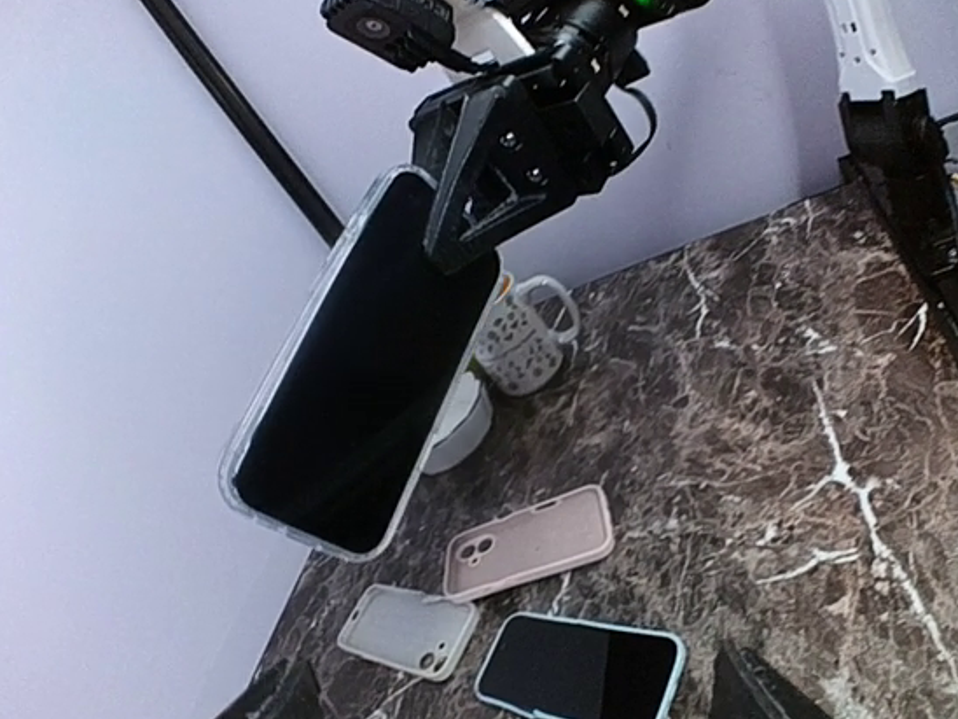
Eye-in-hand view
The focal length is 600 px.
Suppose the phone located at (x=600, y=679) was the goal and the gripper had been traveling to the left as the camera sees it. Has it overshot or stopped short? overshot
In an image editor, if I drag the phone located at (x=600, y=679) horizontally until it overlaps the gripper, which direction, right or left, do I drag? left
